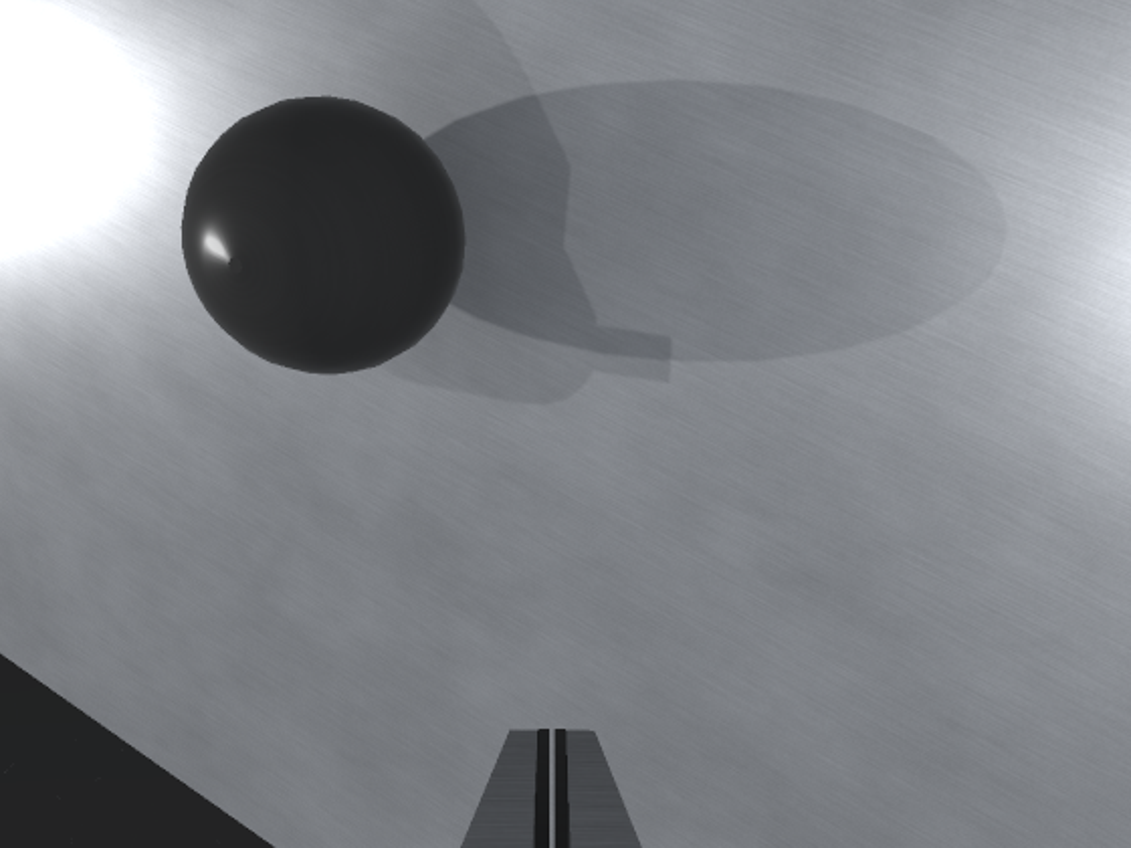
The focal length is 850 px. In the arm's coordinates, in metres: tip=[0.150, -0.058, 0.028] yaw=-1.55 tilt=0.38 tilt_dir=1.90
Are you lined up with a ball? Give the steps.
Ball: at (324, 235)
Where the gripper would land: (702, 454)
Error right in the picture ≈ -0.070 m
Error up in the picture ≈ 0.063 m
Picture right, in the arm's axes = (cos(yaw), sin(yaw)) = (cos(-1.55), sin(-1.55)) = (0.021, -1.000)
Picture up, in the arm's axes = (-sin(yaw), cos(yaw)) = (1.000, 0.021)
Move = error right × picture right + error up × picture up = -0.070 × (0.021, -1.000) + 0.063 × (1.000, 0.021) = (0.062, 0.071) m
Target = tip + move = (0.150, -0.058) + (0.062, 0.071) = (0.212, 0.013) m
Distance to move = √(0.062² + 0.071²) = 0.094 m
Lined up (within 0.02 m)? 0.094 ≥ 0.02, so no
